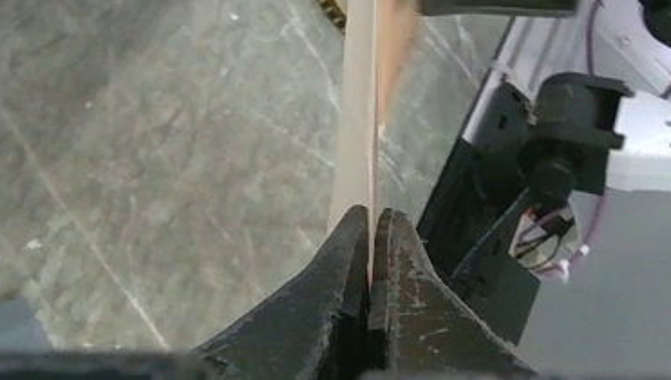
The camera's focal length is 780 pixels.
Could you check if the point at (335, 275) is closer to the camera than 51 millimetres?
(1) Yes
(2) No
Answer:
(2)
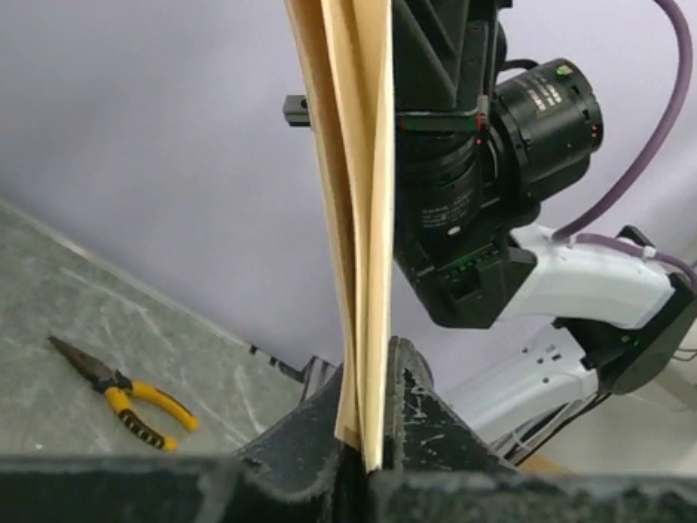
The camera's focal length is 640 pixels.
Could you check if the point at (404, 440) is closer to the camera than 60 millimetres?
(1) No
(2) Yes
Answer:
(1)
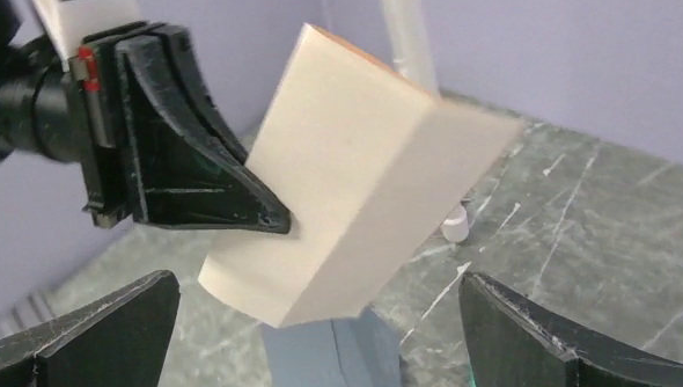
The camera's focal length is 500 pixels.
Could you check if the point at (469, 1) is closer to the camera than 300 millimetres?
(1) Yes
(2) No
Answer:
(2)
